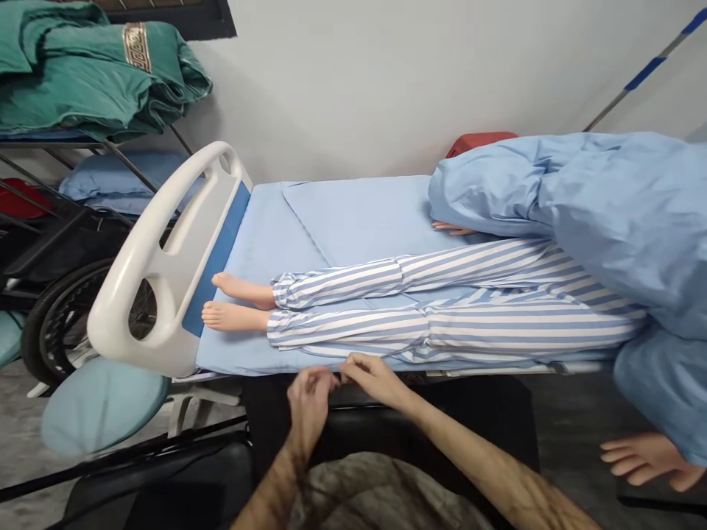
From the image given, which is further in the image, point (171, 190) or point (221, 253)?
point (221, 253)

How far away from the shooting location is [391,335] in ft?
1.565

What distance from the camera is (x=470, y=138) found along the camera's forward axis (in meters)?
1.089

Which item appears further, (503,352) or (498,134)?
(498,134)

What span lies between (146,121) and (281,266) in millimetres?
872

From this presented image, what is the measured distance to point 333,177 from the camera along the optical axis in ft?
4.598

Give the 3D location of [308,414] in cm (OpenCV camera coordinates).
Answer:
(-6.4, 27.7, 31.7)

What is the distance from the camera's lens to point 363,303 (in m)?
0.590

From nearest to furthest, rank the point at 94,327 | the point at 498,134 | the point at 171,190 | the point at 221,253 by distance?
the point at 94,327, the point at 171,190, the point at 221,253, the point at 498,134

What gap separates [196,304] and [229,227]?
0.329 meters

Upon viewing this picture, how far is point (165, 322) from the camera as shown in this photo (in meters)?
0.416

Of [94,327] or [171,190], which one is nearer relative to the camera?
[94,327]

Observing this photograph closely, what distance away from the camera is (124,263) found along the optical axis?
341mm

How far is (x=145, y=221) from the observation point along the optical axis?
38.8 centimetres

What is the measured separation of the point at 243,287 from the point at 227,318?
95 millimetres

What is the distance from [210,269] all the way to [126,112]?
66.3 centimetres

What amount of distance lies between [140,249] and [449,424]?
0.584 meters

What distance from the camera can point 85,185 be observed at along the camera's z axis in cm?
97.5

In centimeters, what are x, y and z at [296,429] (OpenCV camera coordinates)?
(-8.1, 30.6, 31.4)

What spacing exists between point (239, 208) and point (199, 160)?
0.243 m

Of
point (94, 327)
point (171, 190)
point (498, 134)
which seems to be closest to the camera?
point (94, 327)

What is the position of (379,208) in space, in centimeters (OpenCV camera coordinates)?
(8.7, -26.6, 84.2)

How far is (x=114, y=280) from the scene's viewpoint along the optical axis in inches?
12.86
